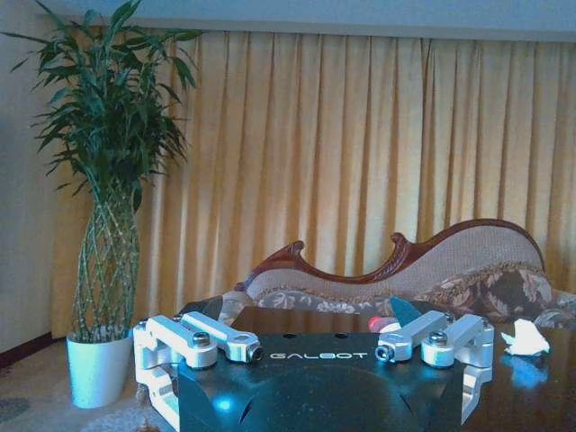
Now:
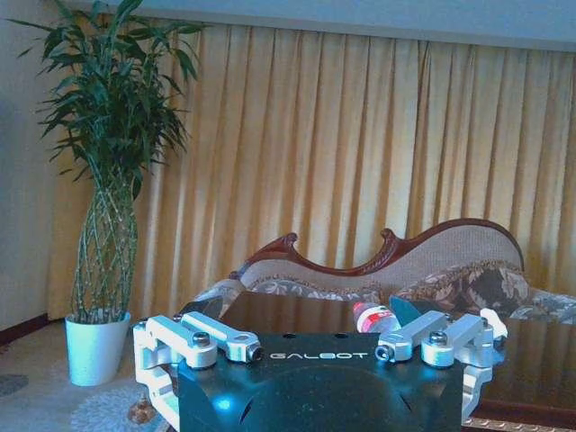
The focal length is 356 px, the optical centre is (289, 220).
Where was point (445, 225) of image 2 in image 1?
[457, 227]
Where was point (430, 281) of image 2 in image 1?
[446, 286]
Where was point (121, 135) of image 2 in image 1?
[118, 146]
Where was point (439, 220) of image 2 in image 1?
[451, 222]
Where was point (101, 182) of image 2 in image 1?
[100, 195]
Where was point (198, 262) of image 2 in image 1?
[203, 274]
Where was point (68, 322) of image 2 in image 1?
[70, 341]
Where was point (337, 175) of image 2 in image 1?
[342, 179]
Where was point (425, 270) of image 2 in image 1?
[439, 275]
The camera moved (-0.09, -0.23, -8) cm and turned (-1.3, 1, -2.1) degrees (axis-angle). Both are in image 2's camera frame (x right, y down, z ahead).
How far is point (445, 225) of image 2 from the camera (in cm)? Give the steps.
Match in image 1: (457, 227)
Lens distortion: small
With the camera's turn undone = (457, 227) rotated by (1.3, -1, 2.1) degrees = (449, 225)
Parallax in x = 449 - 445 = 4 px, too small to triangulate
Depth by eye ~ 208.2 cm
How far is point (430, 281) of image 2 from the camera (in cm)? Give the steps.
Match in image 1: (446, 286)
Lens distortion: small
With the camera's turn undone = (446, 286) rotated by (1.3, -1, 2.1) degrees = (436, 283)
Parallax in x = 436 - 430 = 6 px, too small to triangulate
Depth by eye ~ 184.8 cm
